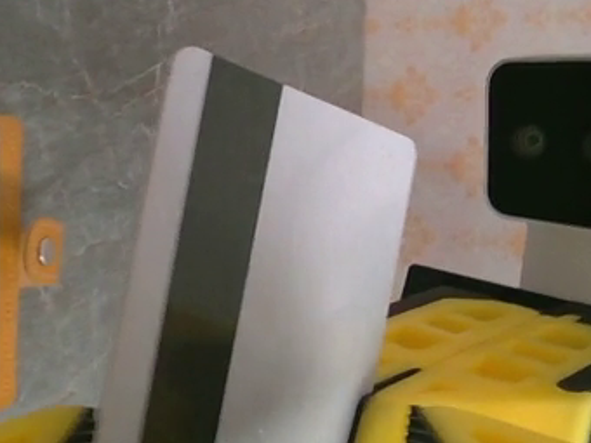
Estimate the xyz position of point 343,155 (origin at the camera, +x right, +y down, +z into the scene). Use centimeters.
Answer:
(0.6, -0.9, 9.4)

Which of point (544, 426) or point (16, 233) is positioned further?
point (16, 233)

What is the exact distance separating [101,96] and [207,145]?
8.87 inches

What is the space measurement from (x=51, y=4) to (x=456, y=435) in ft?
0.76

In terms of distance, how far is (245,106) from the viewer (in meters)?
0.08

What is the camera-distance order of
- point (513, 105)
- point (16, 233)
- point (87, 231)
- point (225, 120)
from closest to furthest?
point (225, 120) < point (513, 105) < point (16, 233) < point (87, 231)

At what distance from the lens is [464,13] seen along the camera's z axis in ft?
2.20

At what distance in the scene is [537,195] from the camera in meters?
0.17

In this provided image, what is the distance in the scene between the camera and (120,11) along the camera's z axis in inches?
11.55

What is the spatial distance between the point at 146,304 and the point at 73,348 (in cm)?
22.2

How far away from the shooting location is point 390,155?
102mm

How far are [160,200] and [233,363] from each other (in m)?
0.02

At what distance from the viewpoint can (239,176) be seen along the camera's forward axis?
0.268 feet

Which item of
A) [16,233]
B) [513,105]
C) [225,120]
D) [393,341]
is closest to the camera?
[225,120]

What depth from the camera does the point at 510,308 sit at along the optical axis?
0.514 feet

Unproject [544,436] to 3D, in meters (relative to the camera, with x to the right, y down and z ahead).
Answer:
(0.029, 0.025, 0.083)

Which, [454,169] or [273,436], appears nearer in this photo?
[273,436]

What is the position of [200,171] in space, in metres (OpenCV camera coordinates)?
(-0.011, -0.006, 0.077)

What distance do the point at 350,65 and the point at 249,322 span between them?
55.3cm

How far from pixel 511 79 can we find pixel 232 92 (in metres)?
0.11

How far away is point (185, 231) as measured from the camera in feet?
0.26

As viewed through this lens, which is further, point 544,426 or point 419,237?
point 419,237

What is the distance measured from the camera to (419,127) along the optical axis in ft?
2.28
